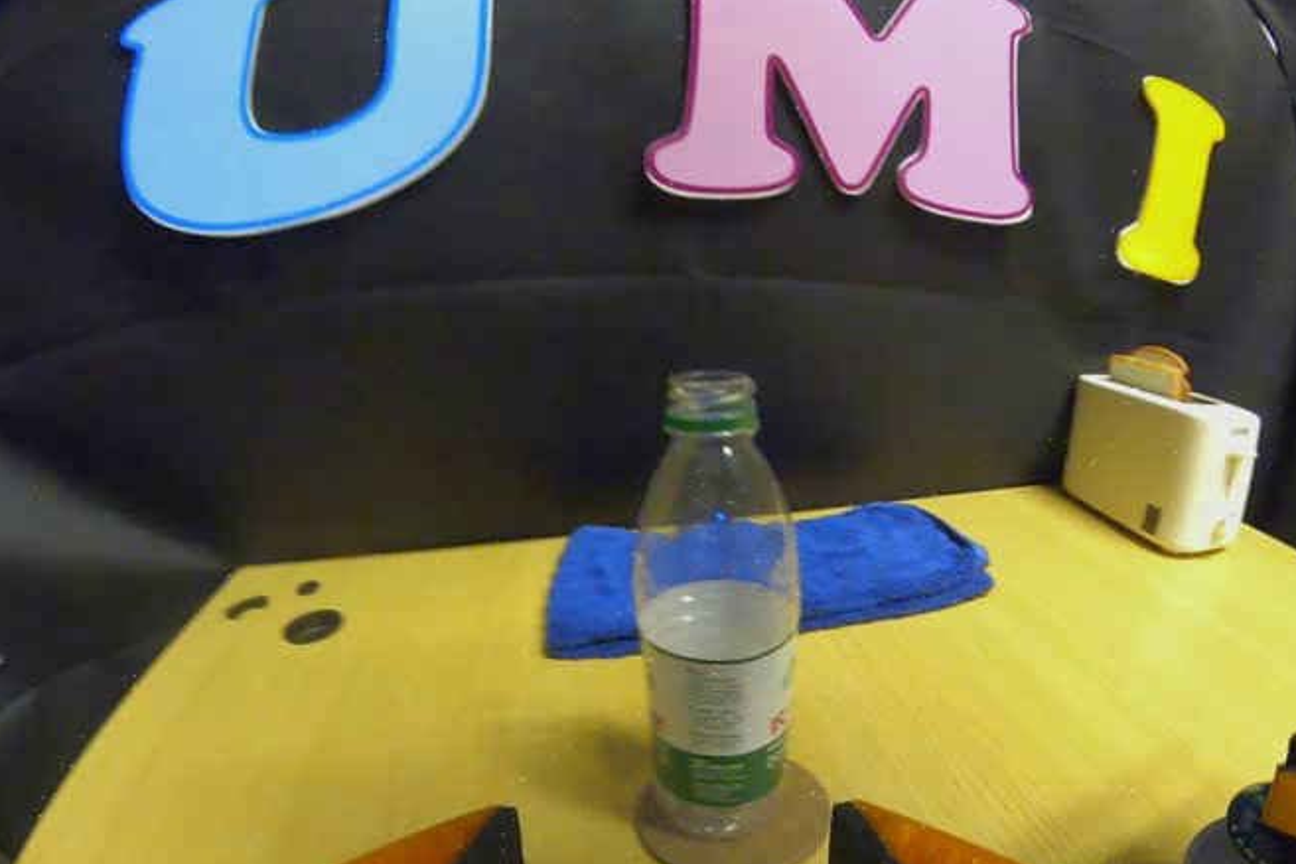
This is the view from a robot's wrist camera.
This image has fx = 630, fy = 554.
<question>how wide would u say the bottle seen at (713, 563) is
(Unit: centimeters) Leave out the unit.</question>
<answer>6</answer>
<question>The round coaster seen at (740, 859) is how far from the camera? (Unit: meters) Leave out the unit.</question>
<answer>0.26</answer>
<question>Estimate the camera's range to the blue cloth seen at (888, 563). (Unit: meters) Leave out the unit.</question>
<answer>0.47</answer>
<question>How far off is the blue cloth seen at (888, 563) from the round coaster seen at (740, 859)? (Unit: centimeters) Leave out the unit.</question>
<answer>29</answer>
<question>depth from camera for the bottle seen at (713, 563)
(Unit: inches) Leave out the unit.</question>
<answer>8</answer>
